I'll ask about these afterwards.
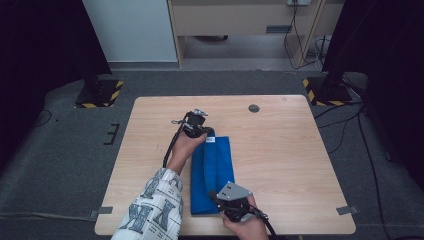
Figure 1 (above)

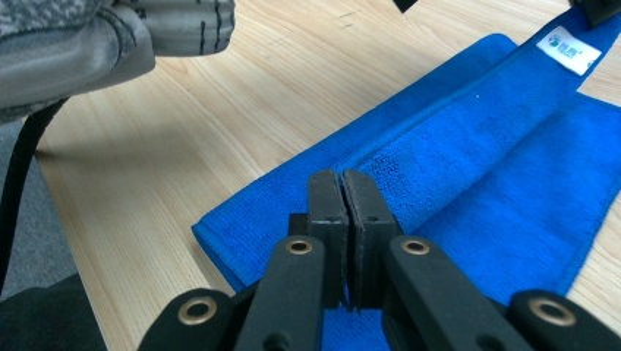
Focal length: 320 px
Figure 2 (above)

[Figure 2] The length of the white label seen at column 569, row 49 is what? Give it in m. approx. 0.034 meters
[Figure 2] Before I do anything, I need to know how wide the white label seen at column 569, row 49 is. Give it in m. approx. 0.020 meters
